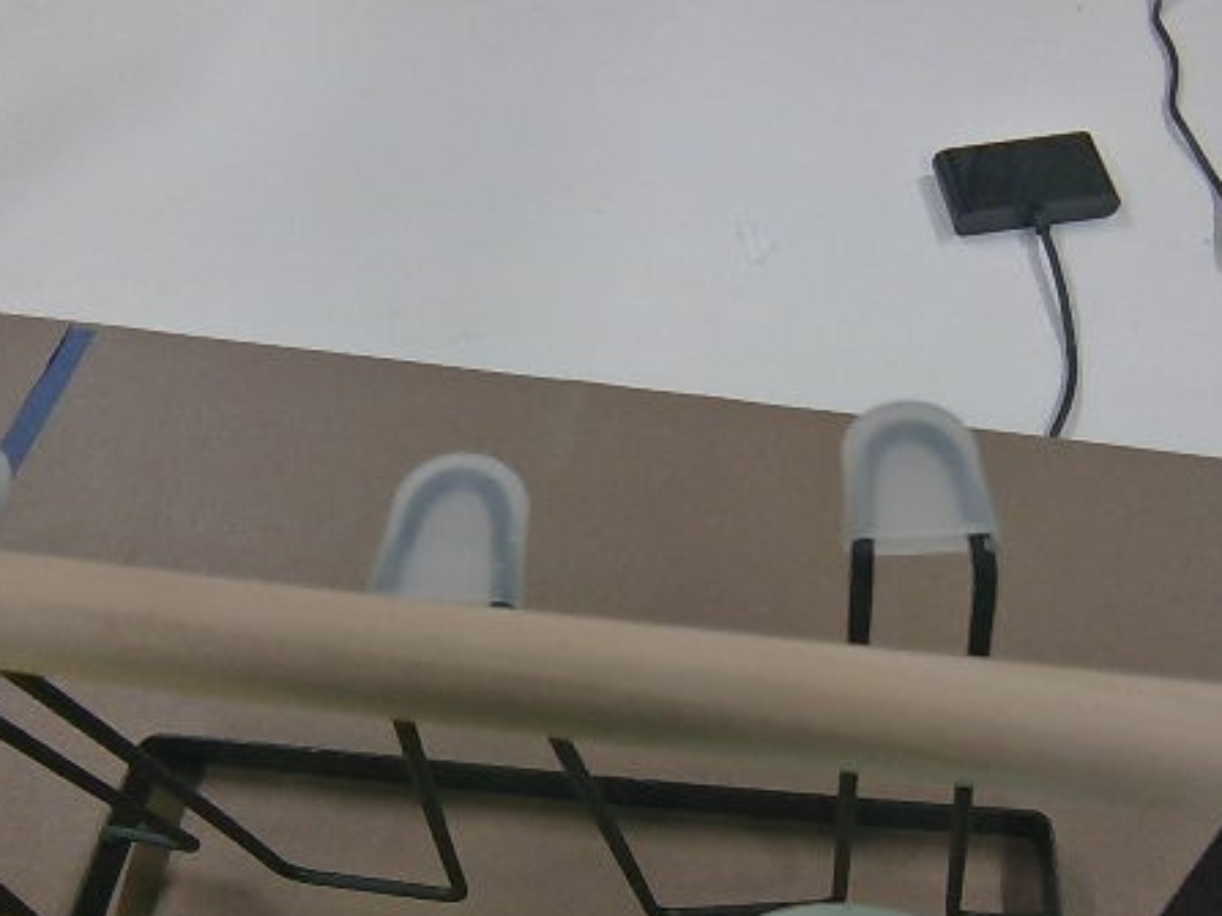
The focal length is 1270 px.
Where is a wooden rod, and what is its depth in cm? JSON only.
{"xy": [1201, 747], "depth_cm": 12.5}
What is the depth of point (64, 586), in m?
0.137
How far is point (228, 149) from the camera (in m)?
0.617
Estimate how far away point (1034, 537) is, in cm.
35.6
